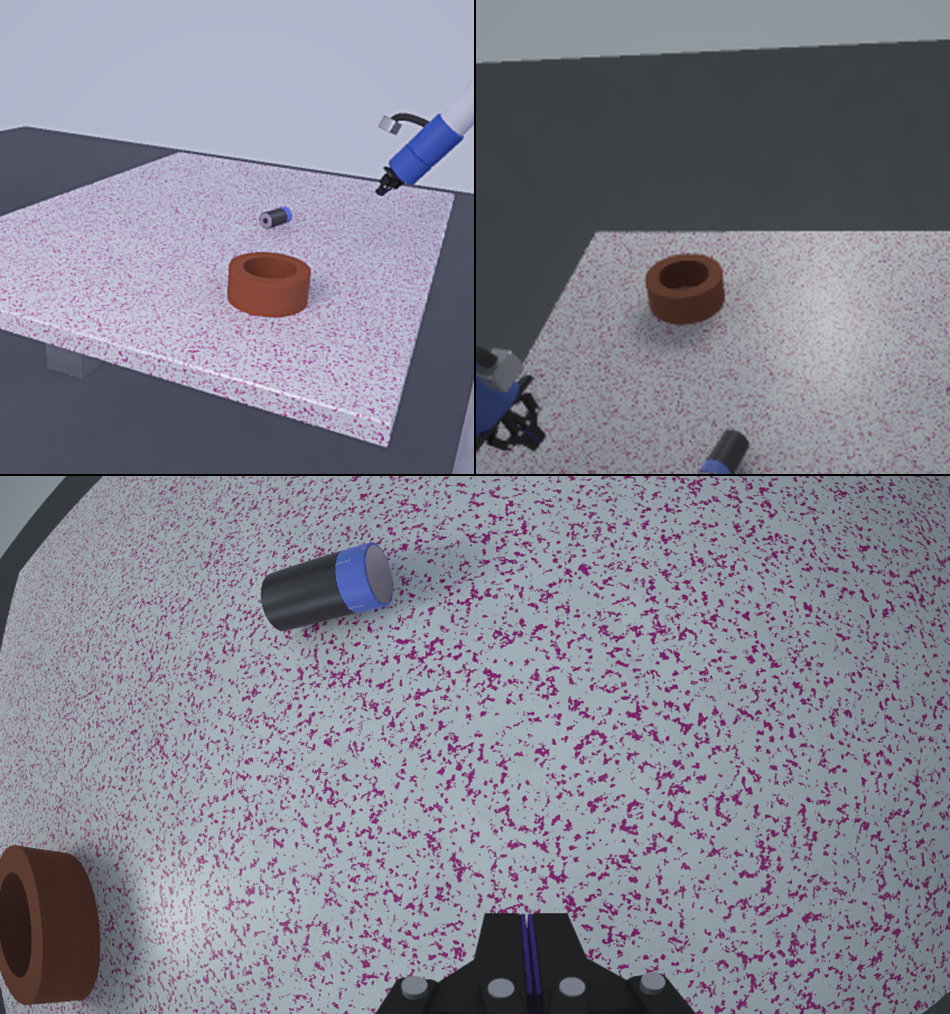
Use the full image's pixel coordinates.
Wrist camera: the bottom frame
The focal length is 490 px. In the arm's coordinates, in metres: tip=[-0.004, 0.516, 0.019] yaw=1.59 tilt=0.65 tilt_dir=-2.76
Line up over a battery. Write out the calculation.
Battery: at (327, 588)
Going straight down, the gripper lands at: (560, 904)
Gap right in the picture: about -0.102 m
Gap up in the picture: about 0.138 m
Picture right, in the arm's axes = (cos(yaw), sin(yaw)) = (cos(1.59), sin(1.59)) = (-0.019, 1.000)
Picture up, in the arm's axes = (-sin(yaw), cos(yaw)) = (-1.000, -0.019)
Move = gap right * picture right + gap up * picture up = -0.102 * (-0.019, 1.000) + 0.138 * (-1.000, -0.019) = (-0.136, -0.105) m
New position = tip + move = (-0.004, 0.516) + (-0.136, -0.105) = (-0.140, 0.411) m
Length of the move = sqrt((-0.136)^2 + (-0.105)^2) = 0.172 m
Lined up before moving (within 0.02 m)? 0.172 >= 0.02, so no
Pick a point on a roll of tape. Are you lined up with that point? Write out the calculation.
Roll of tape: at (52, 927)
Going straight down, the gripper lands at: (560, 904)
Gap right in the picture: about -0.301 m
Gap up in the picture: about -0.050 m
Picture right, in the arm's axes = (cos(yaw), sin(yaw)) = (cos(1.59), sin(1.59)) = (-0.019, 1.000)
Picture up, in the arm's axes = (-sin(yaw), cos(yaw)) = (-1.000, -0.019)
Move = gap right * picture right + gap up * picture up = -0.301 * (-0.019, 1.000) + (-0.050) * (-1.000, -0.019) = (0.056, -0.300) m
New position = tip + move = (-0.004, 0.516) + (0.056, -0.300) = (0.052, 0.216) m
Length of the move = sqrt(0.056^2 + (-0.300)^2) = 0.305 m
Lined up (within 0.02 m)? 0.305 >= 0.02, so no
